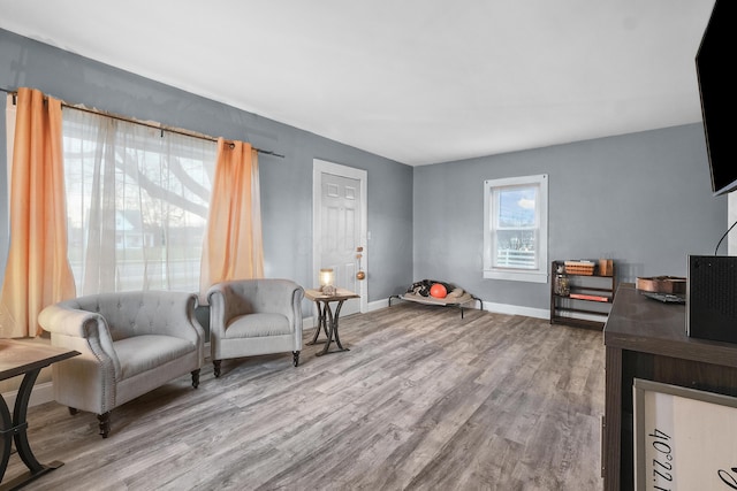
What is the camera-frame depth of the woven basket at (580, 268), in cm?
439.1
